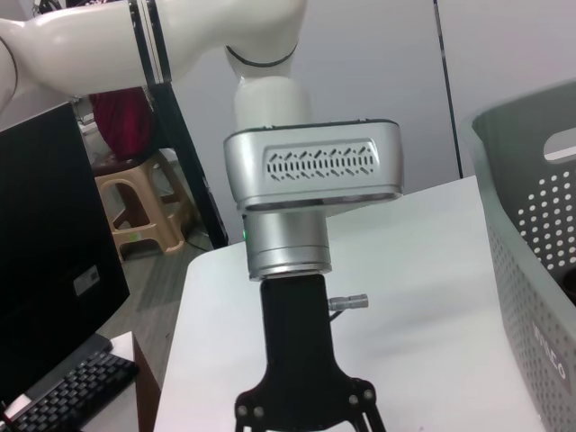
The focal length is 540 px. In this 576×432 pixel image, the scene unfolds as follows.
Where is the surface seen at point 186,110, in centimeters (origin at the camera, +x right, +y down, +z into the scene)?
(-15.2, -15.6, 78.1)

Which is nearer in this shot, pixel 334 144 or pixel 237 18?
pixel 334 144

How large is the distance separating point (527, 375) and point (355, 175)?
20.4cm

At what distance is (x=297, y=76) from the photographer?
0.776m

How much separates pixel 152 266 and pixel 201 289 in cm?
176.4

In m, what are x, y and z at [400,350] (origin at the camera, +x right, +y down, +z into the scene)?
(0.096, 0.117, 0.491)

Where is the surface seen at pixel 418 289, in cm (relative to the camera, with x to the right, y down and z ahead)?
(12.7, 7.1, 55.8)

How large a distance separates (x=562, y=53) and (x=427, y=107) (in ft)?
0.637

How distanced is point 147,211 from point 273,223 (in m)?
2.132

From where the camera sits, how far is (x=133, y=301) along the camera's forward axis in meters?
2.155

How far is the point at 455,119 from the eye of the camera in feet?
2.716

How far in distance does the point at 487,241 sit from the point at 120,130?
195.9 cm

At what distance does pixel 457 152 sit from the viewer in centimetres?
85.2

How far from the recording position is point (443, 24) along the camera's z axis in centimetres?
76.1

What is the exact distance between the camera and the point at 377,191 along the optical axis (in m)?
0.321

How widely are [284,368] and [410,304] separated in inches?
9.16

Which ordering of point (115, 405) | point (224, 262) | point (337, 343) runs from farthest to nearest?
point (115, 405)
point (224, 262)
point (337, 343)

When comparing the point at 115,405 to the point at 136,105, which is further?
the point at 136,105

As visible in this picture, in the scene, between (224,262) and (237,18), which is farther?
(224,262)

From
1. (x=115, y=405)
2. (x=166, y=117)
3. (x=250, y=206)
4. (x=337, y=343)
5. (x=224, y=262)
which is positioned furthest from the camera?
(x=166, y=117)

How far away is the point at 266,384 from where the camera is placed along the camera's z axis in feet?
1.125

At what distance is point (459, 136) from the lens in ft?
2.758

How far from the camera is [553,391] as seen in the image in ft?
1.068
